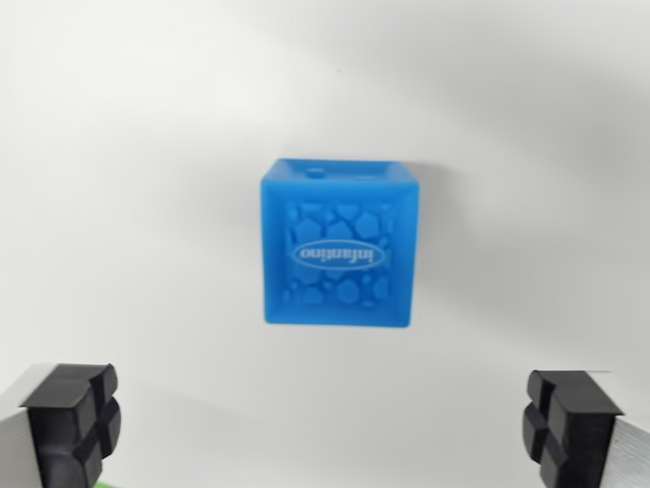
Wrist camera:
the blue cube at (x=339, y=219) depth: 18 centimetres
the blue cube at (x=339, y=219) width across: 5 centimetres
